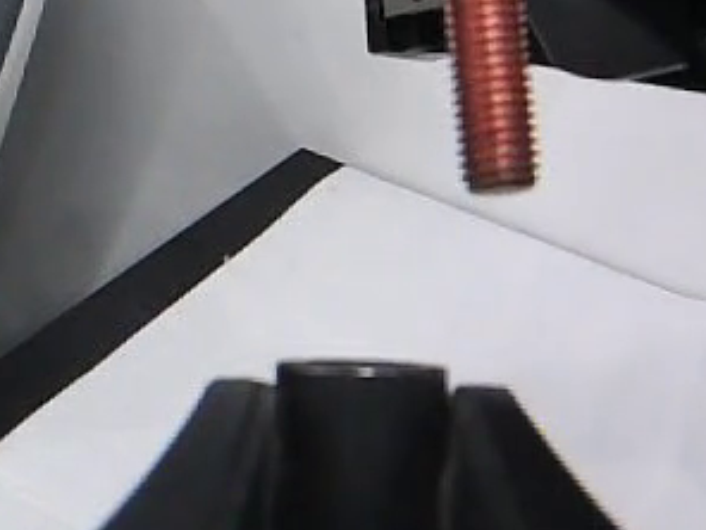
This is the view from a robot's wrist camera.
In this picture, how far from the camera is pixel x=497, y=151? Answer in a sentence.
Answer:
I'd say 132 mm.
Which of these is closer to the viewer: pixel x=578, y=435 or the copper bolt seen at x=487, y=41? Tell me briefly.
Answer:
Going with the copper bolt seen at x=487, y=41.
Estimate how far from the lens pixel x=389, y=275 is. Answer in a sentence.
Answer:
I'd say 717 mm.
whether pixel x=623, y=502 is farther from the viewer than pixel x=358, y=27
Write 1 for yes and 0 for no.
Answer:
0
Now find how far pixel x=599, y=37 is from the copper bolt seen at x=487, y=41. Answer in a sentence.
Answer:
They're about 58 mm apart.
